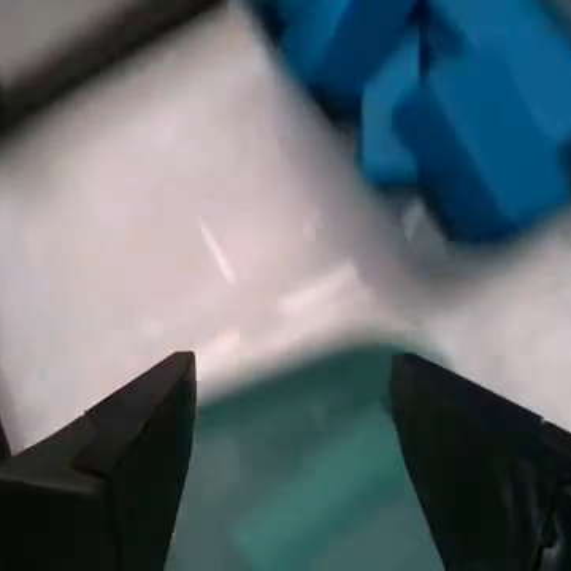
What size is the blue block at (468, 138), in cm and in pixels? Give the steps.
True span ≈ 6.4 cm
Edges: (430, 76), (525, 228)
Apparent span = √((525 − 430)² + (228 − 76)²) = 179 px
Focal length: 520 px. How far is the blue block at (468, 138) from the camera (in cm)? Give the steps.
Distance from the camera = focal length × true span ÷ apparent span = 520 × 6.4 ÷ 179 = 18.6 cm
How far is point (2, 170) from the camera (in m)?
0.271
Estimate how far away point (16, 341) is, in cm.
25.3
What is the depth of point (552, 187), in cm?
17.5
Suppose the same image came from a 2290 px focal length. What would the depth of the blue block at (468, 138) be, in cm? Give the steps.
Distance from the camera = focal length × true span ÷ apparent span = 2290 × 6.4 ÷ 179 = 81.9 cm
